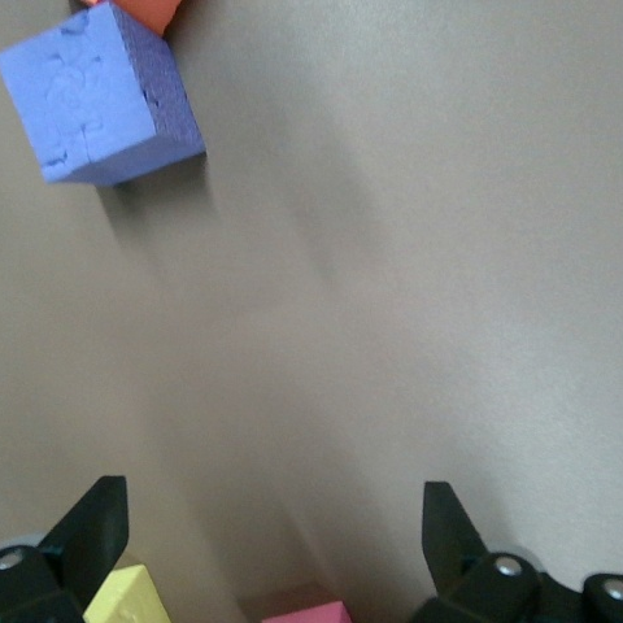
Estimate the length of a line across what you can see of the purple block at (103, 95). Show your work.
Real size ≈ 8.0 cm
Endpoints: (24, 127), (175, 68)
Size in pixels = √((175 − 24)² + (127 − 68)²) = 162 px
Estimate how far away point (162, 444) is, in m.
0.320
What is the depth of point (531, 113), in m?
0.250
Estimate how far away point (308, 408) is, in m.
0.300
